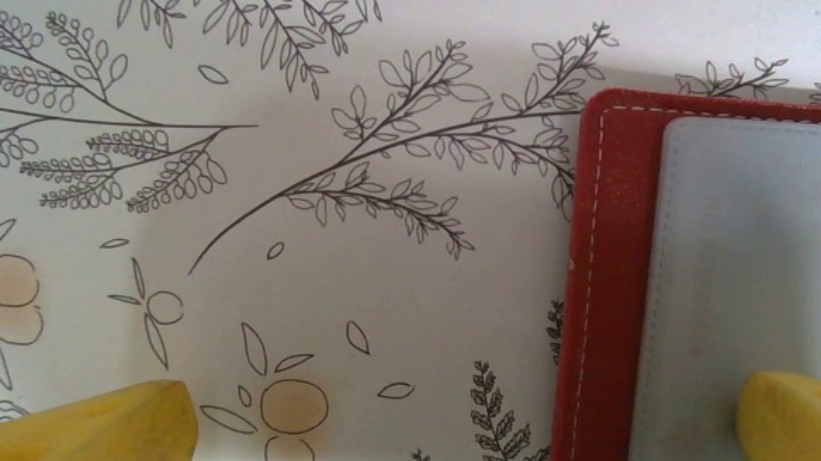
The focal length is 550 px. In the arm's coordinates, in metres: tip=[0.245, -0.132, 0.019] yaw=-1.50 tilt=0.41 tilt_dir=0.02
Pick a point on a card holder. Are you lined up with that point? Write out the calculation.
Card holder: at (598, 329)
Going straight down, the gripper lands at: (463, 383)
Error right in the image ≈ 0.023 m
Error up in the image ≈ 0.011 m
Image right, in the arm's axes = (cos(yaw), sin(yaw)) = (cos(-1.50), sin(-1.50)) = (0.071, -0.997)
Image up, in the arm's axes = (-sin(yaw), cos(yaw)) = (0.997, 0.071)
Move = error right * image right + error up * image up = 0.023 * (0.071, -0.997) + 0.011 * (0.997, 0.071) = (0.013, -0.022) m
Target = tip + move = (0.245, -0.132) + (0.013, -0.022) = (0.258, -0.154) m
Length of the move = sqrt(0.013^2 + (-0.022)^2) = 0.026 m
Lined up (within 0.02 m)? 0.026 >= 0.02, so no
